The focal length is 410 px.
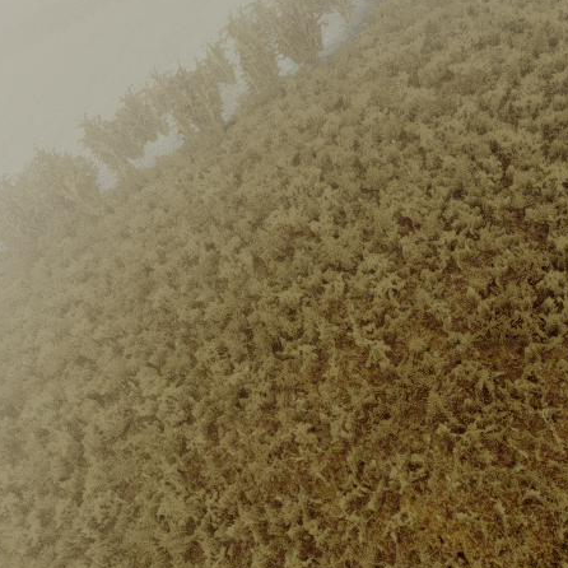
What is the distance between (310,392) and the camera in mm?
7573

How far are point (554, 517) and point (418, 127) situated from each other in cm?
744

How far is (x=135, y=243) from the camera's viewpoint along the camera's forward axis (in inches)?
436

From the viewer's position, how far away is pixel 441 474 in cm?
627

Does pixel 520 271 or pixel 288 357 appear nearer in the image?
pixel 520 271

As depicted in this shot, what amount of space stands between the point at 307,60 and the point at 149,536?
1298cm

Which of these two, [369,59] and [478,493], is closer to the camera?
[478,493]

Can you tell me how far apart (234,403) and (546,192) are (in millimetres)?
6856

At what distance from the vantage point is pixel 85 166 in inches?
584

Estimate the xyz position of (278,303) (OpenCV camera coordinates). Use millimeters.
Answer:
(-149, 372, 8774)

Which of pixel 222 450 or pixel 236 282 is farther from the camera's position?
pixel 236 282

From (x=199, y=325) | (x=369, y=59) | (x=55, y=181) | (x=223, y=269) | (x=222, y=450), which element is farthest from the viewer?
(x=55, y=181)

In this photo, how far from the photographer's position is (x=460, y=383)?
6.72m

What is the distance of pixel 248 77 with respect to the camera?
1200 cm

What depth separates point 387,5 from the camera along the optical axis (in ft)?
41.9

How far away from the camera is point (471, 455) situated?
6.23m

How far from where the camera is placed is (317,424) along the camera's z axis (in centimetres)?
726

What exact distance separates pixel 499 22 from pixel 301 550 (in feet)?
40.1

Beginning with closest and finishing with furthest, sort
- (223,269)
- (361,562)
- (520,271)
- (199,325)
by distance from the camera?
(361,562) → (520,271) → (199,325) → (223,269)

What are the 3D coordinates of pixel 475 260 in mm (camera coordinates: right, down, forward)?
(3421, -472, 7580)

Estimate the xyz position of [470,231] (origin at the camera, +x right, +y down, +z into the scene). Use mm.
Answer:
(3354, -1002, 7563)

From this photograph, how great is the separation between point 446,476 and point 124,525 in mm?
5598
